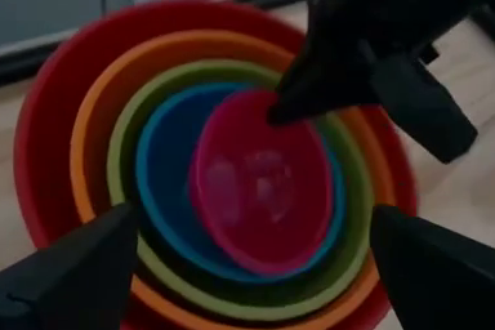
Moving forward 40cm along where it's aimed, does the hand stay short of the blue bowl @ (165, 163)? Write 1 for yes and 0 for no.
0

After going 10cm forward, am I still short of the magenta-pink bowl @ (262, 181)? Write 1 for yes and 0 for no.
1

So if I just push forward from here, do I pass within 4.1cm of the magenta-pink bowl @ (262, 181)? Write 1 for yes and 0 for no.
0

The blue bowl @ (165, 163) - right of the hand or not? Write 1 for yes and 0 for no.
0

